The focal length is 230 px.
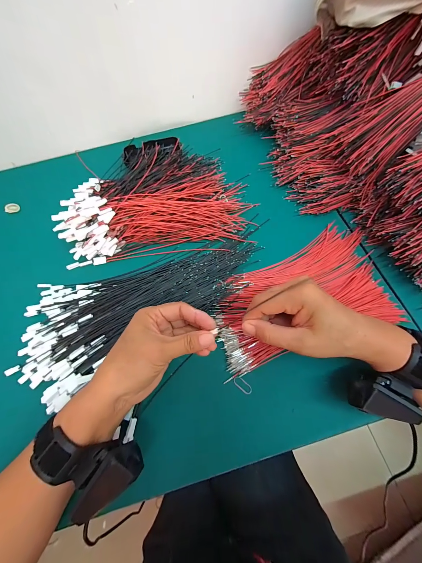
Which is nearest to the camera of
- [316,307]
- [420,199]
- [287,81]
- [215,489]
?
[316,307]

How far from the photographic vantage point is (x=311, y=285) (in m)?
0.203

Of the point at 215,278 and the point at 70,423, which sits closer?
the point at 70,423

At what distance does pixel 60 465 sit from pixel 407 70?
628 mm

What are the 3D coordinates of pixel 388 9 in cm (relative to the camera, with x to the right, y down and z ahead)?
(21.8, -33.3, 28.6)

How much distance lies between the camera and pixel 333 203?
0.375 m

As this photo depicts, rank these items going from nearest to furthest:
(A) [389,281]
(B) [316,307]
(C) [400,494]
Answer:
(B) [316,307] < (A) [389,281] < (C) [400,494]

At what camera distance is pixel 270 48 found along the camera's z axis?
442 millimetres

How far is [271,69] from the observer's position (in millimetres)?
437

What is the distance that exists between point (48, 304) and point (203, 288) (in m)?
0.228

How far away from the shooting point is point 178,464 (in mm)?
254

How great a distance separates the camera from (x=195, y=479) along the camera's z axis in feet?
0.810

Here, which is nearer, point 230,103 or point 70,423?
point 70,423

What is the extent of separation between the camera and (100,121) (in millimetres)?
571

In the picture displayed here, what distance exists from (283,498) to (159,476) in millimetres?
222

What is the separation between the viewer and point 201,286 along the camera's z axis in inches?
13.06

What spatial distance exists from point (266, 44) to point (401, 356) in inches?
22.26

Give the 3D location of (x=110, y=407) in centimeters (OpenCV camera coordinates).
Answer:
(-9.1, 11.4, 21.1)

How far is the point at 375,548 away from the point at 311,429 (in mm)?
1085

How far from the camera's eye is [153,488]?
240 millimetres

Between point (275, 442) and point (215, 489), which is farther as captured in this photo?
point (215, 489)

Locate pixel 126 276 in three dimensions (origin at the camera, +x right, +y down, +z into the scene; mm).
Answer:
(-131, -7, 362)

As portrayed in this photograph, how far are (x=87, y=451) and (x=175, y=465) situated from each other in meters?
0.099
